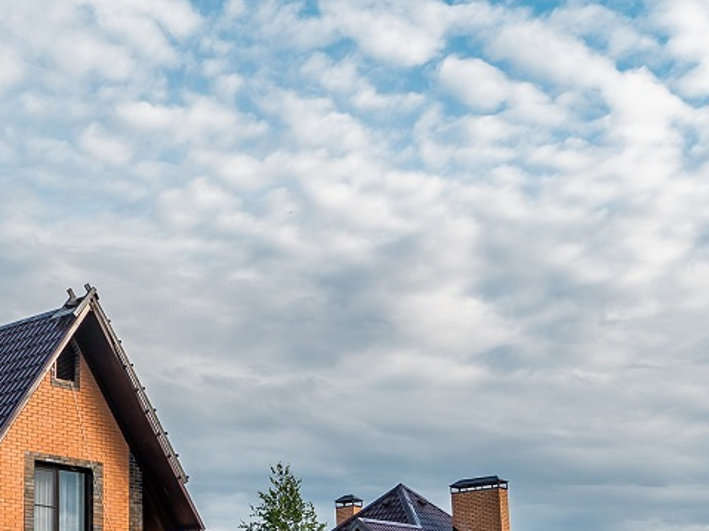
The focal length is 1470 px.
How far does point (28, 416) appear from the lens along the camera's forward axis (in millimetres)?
22900

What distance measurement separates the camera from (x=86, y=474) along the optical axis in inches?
944

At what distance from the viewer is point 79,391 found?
24.0 metres

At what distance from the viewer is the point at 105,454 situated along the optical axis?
79.8 ft

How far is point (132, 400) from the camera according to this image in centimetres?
2432

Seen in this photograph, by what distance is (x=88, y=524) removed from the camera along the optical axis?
78.1 ft
